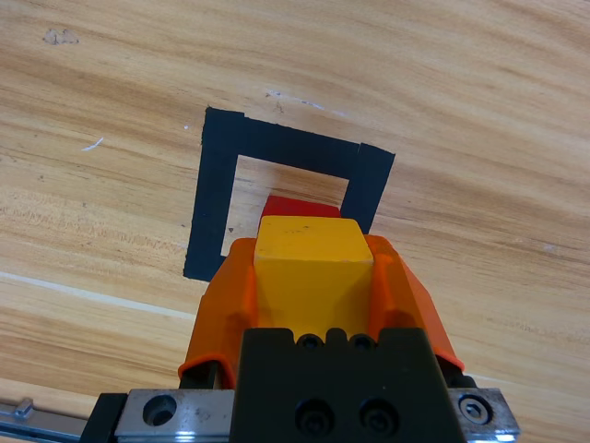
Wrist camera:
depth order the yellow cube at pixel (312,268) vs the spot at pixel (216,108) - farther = The spot at pixel (216,108)
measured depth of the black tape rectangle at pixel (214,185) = 8.0 inches
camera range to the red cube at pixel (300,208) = 7.7 inches
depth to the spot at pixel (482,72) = 7.0 inches
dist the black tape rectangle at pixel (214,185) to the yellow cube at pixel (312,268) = 4.2 inches
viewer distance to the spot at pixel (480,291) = 8.8 inches
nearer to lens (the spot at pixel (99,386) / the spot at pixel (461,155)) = The spot at pixel (461,155)
